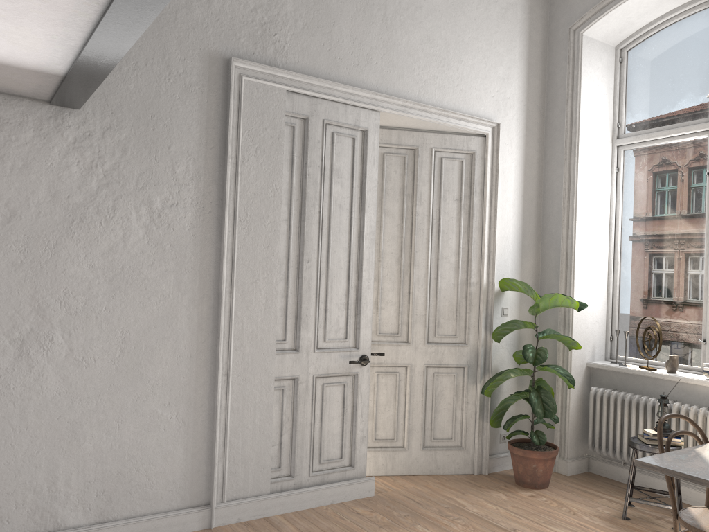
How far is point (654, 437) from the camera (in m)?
4.264
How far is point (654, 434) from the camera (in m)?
4.264
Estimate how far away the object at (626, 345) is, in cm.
509.5
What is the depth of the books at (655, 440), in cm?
428.7
